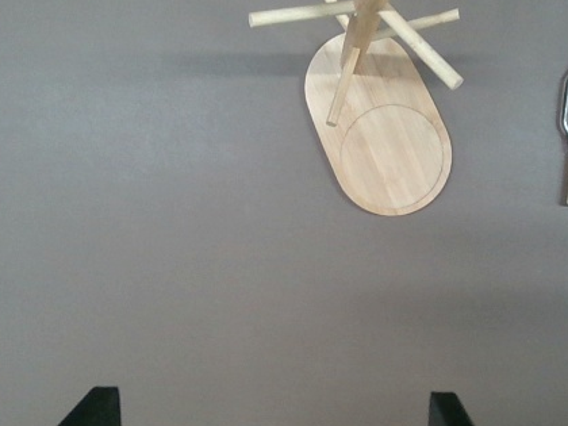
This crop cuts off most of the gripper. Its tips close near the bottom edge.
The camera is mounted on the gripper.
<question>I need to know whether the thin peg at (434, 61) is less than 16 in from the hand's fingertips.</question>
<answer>Yes.</answer>
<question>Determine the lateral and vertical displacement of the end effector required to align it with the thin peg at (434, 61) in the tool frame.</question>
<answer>3.6 in right and 5.9 in up.</answer>
